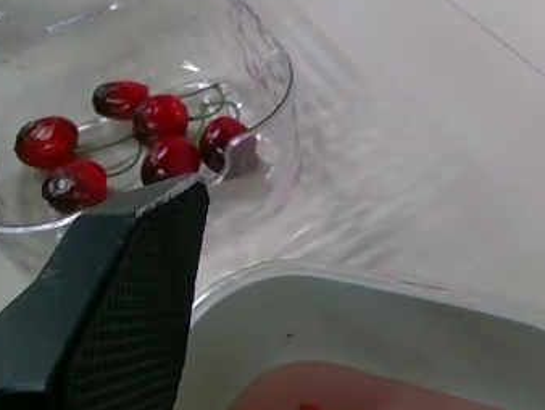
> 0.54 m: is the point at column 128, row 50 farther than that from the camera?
no
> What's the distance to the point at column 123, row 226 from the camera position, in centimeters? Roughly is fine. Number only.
7
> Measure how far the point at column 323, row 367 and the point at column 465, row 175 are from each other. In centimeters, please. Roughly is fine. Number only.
13
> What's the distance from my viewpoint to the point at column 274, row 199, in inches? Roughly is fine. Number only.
13
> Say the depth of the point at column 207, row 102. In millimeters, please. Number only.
382
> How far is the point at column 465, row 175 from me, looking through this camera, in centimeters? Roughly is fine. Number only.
32
